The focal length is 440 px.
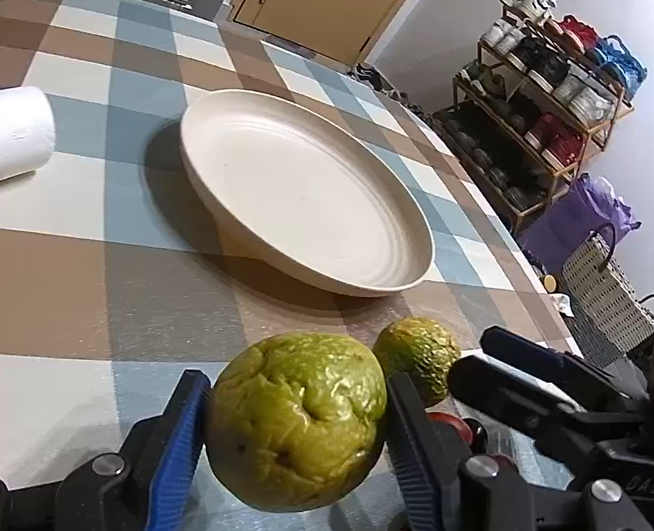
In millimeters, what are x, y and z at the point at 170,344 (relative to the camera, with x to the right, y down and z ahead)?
(-67, 34, 177)

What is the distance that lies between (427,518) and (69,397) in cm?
13.0

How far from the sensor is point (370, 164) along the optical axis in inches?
14.55

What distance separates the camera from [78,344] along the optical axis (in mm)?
150

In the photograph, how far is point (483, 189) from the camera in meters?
1.716

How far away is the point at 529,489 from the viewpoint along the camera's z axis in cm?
6.7

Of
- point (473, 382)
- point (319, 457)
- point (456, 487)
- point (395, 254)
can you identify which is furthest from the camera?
point (395, 254)

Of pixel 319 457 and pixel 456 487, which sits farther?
pixel 319 457

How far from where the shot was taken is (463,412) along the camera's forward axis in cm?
25.7

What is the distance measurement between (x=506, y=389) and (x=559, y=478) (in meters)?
0.194

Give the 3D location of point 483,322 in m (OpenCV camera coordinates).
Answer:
(0.131, 0.047, 0.347)

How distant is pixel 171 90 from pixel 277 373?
297 millimetres

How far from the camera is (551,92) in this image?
56.29 inches

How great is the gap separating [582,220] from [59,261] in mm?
1523

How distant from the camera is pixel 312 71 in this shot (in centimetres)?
54.9

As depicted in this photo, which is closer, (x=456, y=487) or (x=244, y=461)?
(x=456, y=487)

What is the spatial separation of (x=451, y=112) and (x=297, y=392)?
2.010 metres

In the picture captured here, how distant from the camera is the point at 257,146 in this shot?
31.6 centimetres

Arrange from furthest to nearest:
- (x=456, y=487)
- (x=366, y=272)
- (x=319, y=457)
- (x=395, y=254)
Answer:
(x=395, y=254)
(x=366, y=272)
(x=319, y=457)
(x=456, y=487)

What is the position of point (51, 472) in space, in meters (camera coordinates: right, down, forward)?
(-0.092, 0.071, 0.113)

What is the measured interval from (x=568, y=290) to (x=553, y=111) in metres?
0.817

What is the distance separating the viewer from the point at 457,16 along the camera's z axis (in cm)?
212.0

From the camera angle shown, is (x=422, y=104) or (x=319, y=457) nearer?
(x=319, y=457)
